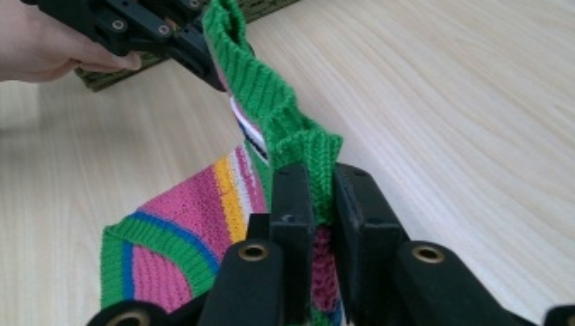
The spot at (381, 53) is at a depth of 12.7 inches.
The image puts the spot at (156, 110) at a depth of 13.3 inches.
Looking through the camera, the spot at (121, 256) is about 10.1 inches away.
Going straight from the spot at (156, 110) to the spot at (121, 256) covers 5.6 inches.
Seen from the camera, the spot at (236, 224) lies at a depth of 9.9 inches.
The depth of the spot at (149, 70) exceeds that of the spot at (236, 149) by 3.1 inches.
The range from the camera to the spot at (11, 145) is 13.7 inches.
